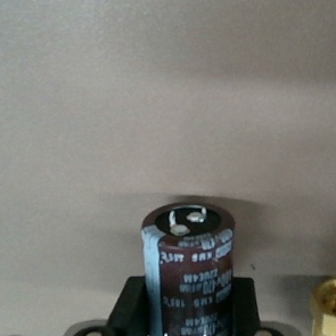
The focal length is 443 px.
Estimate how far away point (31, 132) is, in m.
0.165
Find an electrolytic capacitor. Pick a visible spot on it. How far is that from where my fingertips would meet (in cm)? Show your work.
Where the fingertips would meet: at (189, 318), depth: about 16.4 cm
Electrolytic capacitor: at (189, 283), depth: about 13.4 cm
Ahead = object depth - fingertip depth = 13.4 - 16.4 = -3.0 cm
Right of the fingertips: about 0.2 cm
Down from the fingertips: about -2.2 cm
Straight-line distance = sqrt(ahead^2 + right^2 + down^2) = sqrt((-3.0)^2 + 0.2^2 + (-2.2)^2) = 3.7 cm
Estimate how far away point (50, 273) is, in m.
0.185
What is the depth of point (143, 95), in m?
0.154
